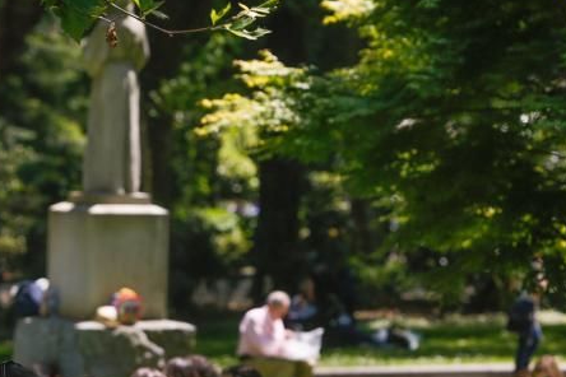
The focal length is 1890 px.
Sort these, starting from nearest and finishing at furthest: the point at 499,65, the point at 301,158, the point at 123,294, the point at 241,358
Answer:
the point at 499,65 → the point at 301,158 → the point at 123,294 → the point at 241,358

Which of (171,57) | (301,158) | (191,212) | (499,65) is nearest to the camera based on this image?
(499,65)

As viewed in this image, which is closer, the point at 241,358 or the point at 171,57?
the point at 241,358

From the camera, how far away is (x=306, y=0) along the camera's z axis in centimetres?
3103

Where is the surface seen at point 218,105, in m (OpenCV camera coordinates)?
(-0.53, -0.69, 15.69)

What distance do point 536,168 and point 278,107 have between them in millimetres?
2125

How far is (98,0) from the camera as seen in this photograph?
738 cm

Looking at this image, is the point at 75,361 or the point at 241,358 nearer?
the point at 75,361

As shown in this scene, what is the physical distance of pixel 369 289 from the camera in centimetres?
3791

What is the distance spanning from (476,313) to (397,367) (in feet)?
32.3

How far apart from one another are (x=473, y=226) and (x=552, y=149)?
2.72ft

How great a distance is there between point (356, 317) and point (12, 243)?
906cm

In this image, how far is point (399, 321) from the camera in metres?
35.3

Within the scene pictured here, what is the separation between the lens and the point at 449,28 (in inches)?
536

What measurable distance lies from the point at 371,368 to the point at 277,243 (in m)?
7.64

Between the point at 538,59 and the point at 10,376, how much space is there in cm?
646

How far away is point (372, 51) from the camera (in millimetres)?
16220

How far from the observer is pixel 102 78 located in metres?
19.9

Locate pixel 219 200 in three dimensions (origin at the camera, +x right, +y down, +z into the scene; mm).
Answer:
(-1637, 313, 49131)

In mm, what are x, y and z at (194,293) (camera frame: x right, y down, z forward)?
(-1782, 2119, 38038)

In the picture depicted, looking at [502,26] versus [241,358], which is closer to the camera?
[502,26]

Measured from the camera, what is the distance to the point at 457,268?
1462 cm

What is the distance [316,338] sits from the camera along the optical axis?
23.2m
